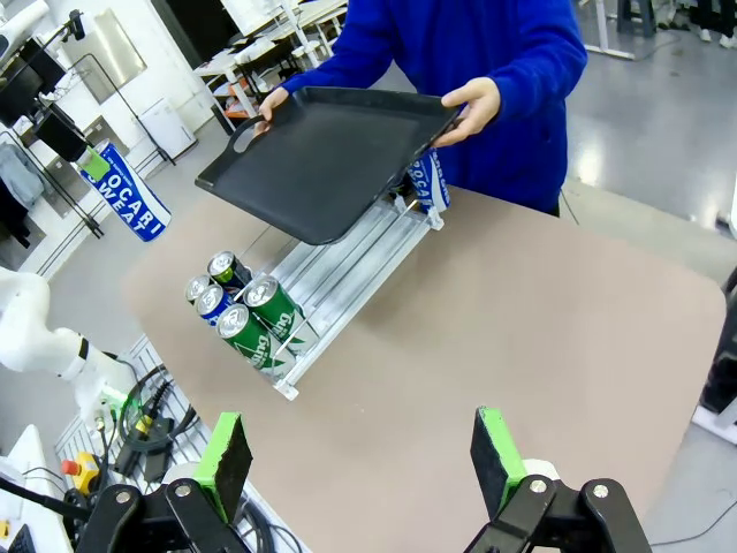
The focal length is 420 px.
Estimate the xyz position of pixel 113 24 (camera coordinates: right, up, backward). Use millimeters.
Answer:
(-2500, 2559, -2951)

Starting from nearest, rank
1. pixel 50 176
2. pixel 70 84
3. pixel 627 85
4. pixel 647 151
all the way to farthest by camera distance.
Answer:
1. pixel 647 151
2. pixel 627 85
3. pixel 70 84
4. pixel 50 176

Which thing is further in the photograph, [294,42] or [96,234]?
[96,234]

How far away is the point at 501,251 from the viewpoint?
0.614 m

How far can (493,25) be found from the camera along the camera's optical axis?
571 mm

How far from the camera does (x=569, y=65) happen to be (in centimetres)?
52.9

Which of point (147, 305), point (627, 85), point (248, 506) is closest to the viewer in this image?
point (248, 506)

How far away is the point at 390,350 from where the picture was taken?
578 millimetres

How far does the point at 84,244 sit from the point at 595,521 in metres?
4.662

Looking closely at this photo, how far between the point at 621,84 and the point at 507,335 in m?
2.580

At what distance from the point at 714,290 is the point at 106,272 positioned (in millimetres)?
3710

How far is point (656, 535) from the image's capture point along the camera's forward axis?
0.890 metres

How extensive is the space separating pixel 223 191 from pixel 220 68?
104.43 inches

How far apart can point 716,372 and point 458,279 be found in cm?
104.2

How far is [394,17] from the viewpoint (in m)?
0.659

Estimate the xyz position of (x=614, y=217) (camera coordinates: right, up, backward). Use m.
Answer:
(1.077, 0.306, -1.606)

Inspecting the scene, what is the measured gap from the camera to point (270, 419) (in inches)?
22.78

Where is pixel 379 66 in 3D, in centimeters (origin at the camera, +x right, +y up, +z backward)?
(2.0, 44.1, -75.8)

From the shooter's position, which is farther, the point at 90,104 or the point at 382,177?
the point at 90,104

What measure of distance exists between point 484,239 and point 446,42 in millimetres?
354

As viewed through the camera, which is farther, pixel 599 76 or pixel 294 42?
pixel 294 42

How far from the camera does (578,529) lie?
0.079 metres

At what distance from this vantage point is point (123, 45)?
3.135 meters
